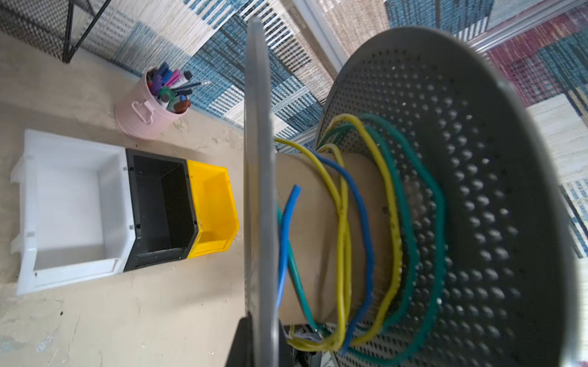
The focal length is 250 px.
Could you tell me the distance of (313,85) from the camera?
800 millimetres

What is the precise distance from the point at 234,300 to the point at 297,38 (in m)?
0.616

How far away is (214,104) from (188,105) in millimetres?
305

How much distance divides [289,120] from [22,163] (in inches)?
30.07

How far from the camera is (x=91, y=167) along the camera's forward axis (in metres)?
0.369

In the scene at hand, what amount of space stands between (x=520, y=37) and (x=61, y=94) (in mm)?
1115

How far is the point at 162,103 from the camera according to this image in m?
0.419

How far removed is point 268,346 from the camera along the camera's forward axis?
0.060m

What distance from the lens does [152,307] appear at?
1.322 ft

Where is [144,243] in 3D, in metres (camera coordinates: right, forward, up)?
(-0.278, 0.423, -0.104)

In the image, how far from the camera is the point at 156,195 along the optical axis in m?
0.476

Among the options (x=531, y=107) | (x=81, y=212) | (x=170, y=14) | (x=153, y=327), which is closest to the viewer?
(x=81, y=212)

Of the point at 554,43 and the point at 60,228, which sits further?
the point at 554,43

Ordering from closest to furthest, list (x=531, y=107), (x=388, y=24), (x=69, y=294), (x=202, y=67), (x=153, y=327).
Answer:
(x=69, y=294), (x=153, y=327), (x=202, y=67), (x=388, y=24), (x=531, y=107)

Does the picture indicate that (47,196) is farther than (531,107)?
No

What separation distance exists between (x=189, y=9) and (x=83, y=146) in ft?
1.077

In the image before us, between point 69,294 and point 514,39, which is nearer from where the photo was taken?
point 69,294

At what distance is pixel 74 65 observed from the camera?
16.32 inches

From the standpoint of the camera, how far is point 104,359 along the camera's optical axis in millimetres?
321

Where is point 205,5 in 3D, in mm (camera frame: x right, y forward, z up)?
(-179, 478, 331)

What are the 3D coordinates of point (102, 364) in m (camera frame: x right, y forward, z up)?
(-0.277, 0.317, -0.246)

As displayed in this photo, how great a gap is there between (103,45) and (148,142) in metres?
0.202

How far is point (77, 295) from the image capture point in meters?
0.315
